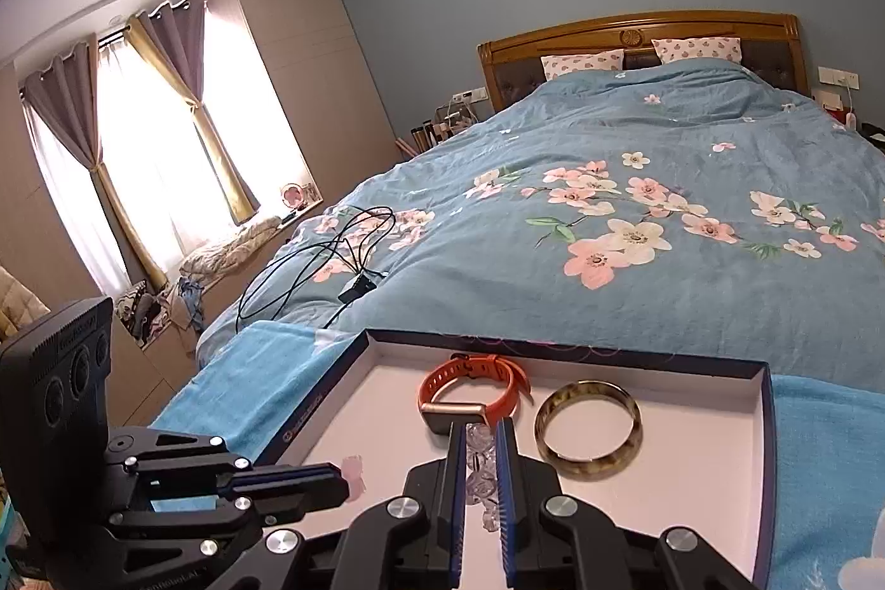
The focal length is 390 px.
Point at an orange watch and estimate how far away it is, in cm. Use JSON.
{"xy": [463, 366], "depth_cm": 27.5}
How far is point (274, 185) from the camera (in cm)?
222.7
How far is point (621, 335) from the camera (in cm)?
38.0
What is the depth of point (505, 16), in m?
1.676
